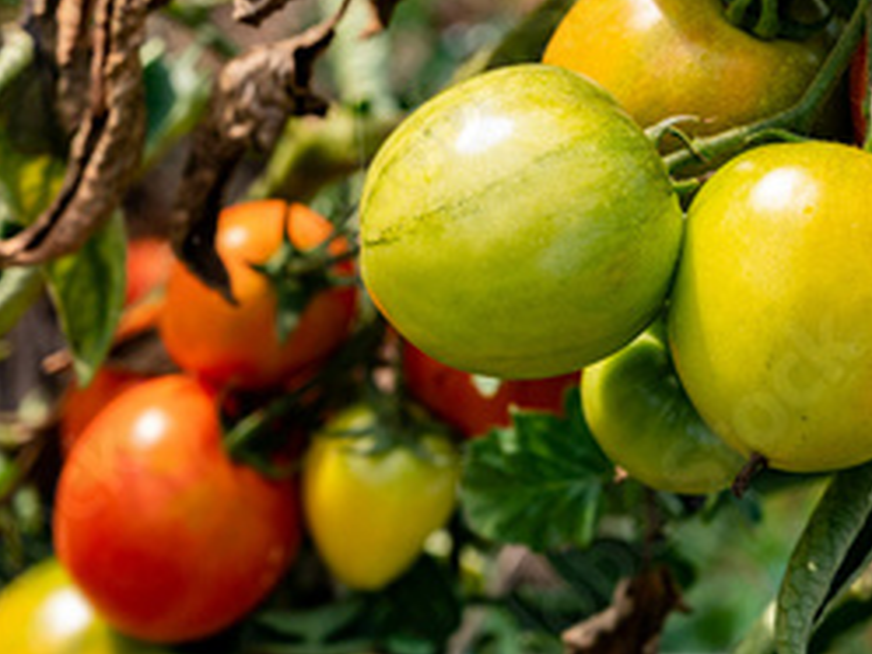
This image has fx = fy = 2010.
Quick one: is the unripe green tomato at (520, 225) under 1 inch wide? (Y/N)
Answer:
N
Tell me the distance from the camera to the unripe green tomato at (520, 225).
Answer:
13.3 inches
